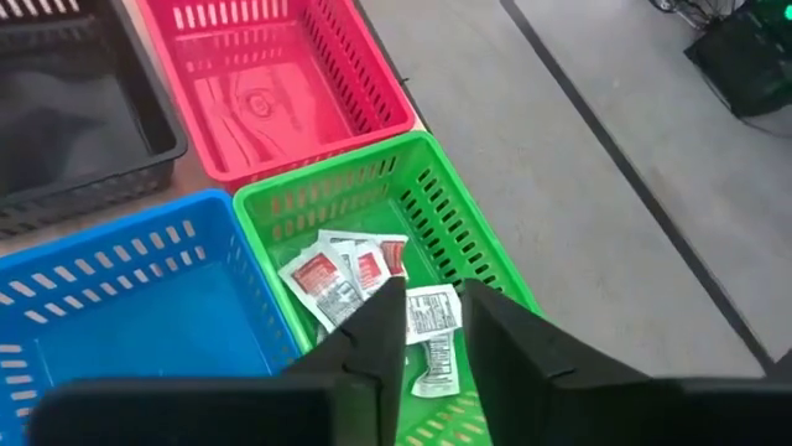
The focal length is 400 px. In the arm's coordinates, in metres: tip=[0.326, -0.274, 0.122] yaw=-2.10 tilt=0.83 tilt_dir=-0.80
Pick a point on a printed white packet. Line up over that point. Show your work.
Printed white packet: pixel (432, 314)
Spot straight below the gripper: (346, 352)
Offset right in the image ≈ 0.047 m
Offset up in the image ≈ 0.021 m
Image right, in the arm's axes = (cos(yaw), sin(yaw)) = (cos(-2.10), sin(-2.10)) = (-0.505, -0.863)
Image up, in the arm's axes = (-sin(yaw), cos(yaw)) = (0.863, -0.505)
Move = offset right · image right + offset up · image up = 0.047 · (-0.505, -0.863) + 0.021 · (0.863, -0.505) = (-0.006, -0.051) m
Target = tip + move = (0.326, -0.274) + (-0.006, -0.051) = (0.320, -0.325) m
Distance to move = √((-0.006)² + (-0.051)²) = 0.051 m
Lined up before the move (within 0.02 m)? 0.051 ≥ 0.02, so no
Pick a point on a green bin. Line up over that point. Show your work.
Green bin: pixel (433, 186)
Spot straight below the gripper: (346, 352)
Offset right in the image ≈ 0.039 m
Offset up in the image ≈ 0.089 m
Image right, in the arm's axes = (cos(yaw), sin(yaw)) = (cos(-2.10), sin(-2.10)) = (-0.505, -0.863)
Image up, in the arm's axes = (-sin(yaw), cos(yaw)) = (0.863, -0.505)
Move = offset right · image right + offset up · image up = 0.039 · (-0.505, -0.863) + 0.089 · (0.863, -0.505) = (0.057, -0.079) m
Target = tip + move = (0.326, -0.274) + (0.057, -0.079) = (0.383, -0.353) m
Distance to move = √(0.057² + (-0.079)²) = 0.097 m
Lined up before the move (within 0.02 m)? 0.097 ≥ 0.02, so no
